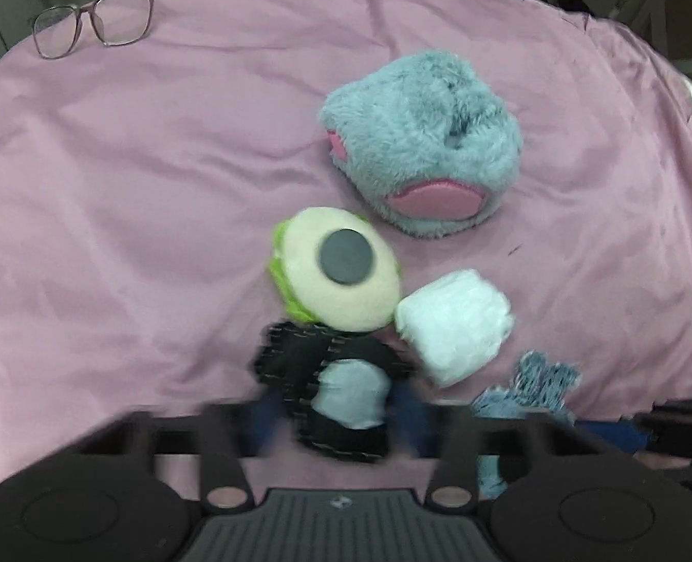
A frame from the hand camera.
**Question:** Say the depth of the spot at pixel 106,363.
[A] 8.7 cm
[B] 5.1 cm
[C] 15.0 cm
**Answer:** [C]

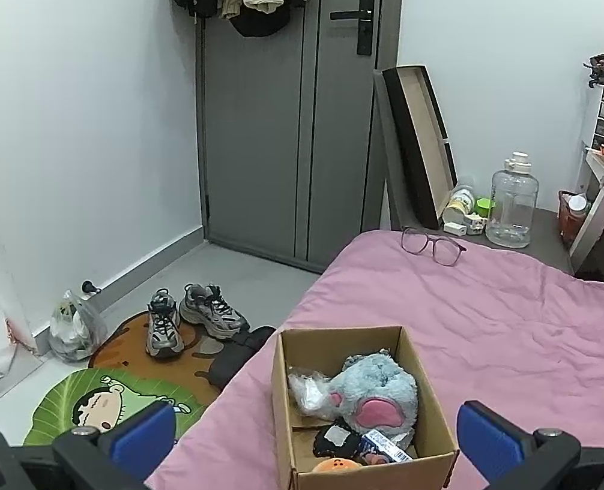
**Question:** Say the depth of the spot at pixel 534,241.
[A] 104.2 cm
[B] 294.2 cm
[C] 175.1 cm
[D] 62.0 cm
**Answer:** [A]

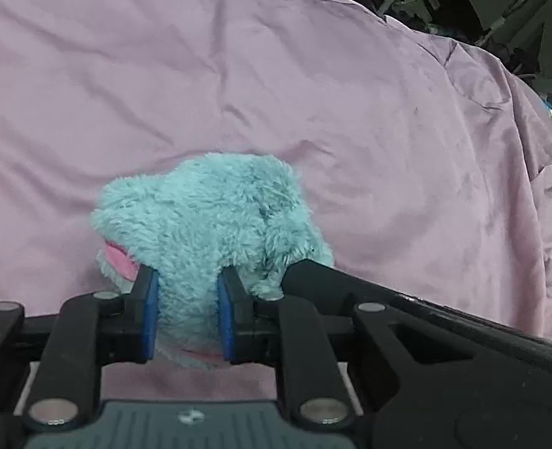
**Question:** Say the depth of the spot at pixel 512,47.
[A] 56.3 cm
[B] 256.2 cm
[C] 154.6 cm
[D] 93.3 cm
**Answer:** [D]

